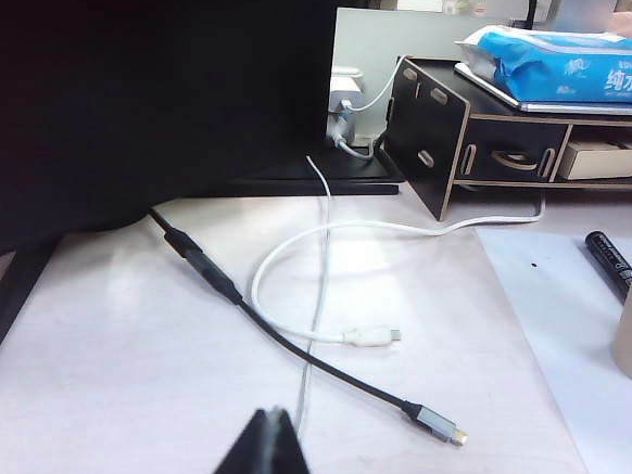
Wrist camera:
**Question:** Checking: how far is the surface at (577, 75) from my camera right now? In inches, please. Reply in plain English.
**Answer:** The estimated depth of the surface at (577, 75) from the camera is 17.4 inches.

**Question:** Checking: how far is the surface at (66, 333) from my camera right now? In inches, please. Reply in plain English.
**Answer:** The estimated depth of the surface at (66, 333) from the camera is 12.7 inches.

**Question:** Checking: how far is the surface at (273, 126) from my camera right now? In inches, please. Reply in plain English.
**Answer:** The estimated depth of the surface at (273, 126) from the camera is 17.2 inches.

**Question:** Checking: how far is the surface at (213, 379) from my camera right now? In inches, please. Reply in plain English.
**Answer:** The estimated depth of the surface at (213, 379) from the camera is 11.7 inches.

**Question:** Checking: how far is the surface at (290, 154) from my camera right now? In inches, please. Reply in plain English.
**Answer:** The estimated depth of the surface at (290, 154) from the camera is 18.6 inches.

